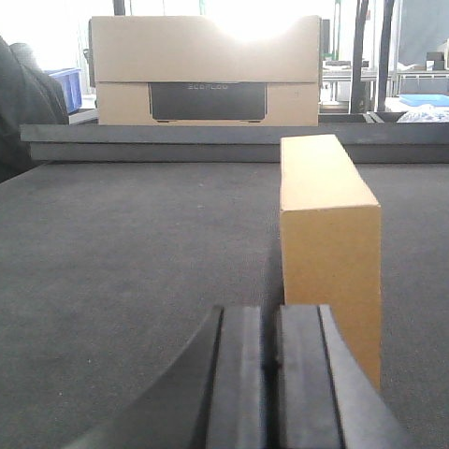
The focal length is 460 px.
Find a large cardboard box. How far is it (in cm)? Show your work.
Pixel: (202, 70)
Opposite edges: (94, 71), (319, 71)
Apparent size = 319 − 94 = 225 px
True size ≈ 48.2 cm
Depth = focal length × true size ÷ apparent size = 460 × 48.2 ÷ 225 = 98.5 cm
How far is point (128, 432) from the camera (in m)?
0.074
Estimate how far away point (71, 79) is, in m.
2.006
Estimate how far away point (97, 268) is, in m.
0.534
